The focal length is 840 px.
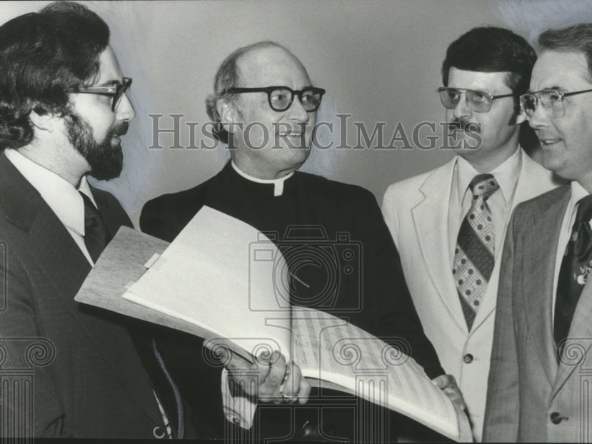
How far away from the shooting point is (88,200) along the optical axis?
2.32 m

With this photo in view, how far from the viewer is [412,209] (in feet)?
7.41

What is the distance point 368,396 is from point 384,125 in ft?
2.35

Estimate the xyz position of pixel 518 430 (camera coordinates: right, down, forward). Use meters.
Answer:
(0.56, 0.53, 2.13)

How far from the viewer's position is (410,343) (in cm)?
221

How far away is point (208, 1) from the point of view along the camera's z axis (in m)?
2.35

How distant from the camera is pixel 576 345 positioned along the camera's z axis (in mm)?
2093

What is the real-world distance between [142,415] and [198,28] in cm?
106

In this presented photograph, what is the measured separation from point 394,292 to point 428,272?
10 centimetres

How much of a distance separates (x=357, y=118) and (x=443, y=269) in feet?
1.52

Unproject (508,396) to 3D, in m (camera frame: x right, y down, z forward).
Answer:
(0.54, 0.44, 2.14)

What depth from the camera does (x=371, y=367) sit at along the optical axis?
2.16 meters

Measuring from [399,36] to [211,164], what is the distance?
2.02 feet

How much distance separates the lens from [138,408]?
7.29ft

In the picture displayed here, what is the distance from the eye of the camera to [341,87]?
2282 millimetres

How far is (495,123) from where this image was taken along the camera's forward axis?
221 centimetres

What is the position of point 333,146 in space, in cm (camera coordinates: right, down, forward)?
(10, -20, 229)

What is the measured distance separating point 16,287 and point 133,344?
34cm
